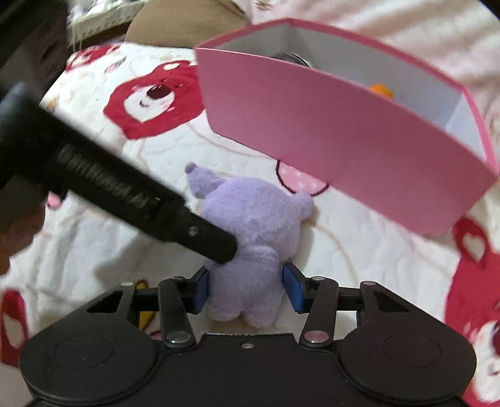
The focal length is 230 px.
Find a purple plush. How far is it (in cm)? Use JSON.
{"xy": [264, 218], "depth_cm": 13.3}
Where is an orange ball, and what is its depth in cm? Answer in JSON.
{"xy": [379, 88], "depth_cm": 22.6}
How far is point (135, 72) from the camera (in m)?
0.377
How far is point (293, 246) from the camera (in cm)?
14.3
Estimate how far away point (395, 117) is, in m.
0.115
